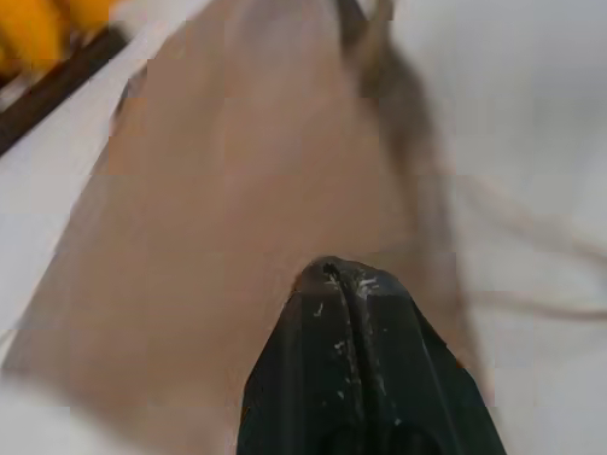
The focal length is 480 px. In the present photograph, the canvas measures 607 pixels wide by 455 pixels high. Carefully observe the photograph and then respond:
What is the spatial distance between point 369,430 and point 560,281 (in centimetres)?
15.2

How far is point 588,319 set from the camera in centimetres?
17.0

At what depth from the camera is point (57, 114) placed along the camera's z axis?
1.408 feet

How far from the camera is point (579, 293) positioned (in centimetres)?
17.7

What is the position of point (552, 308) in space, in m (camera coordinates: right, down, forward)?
(0.093, 0.030, 0.176)

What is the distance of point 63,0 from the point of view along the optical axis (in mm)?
447

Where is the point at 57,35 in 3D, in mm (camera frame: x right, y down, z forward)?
(-237, -185, 455)

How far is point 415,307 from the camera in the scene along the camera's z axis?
0.242 feet

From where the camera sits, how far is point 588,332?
168 mm

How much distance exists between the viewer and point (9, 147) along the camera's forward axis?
414 millimetres

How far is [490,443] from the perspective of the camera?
5.7 centimetres

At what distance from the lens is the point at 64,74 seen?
0.447 metres

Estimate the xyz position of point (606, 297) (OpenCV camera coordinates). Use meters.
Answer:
(0.112, 0.026, 0.173)
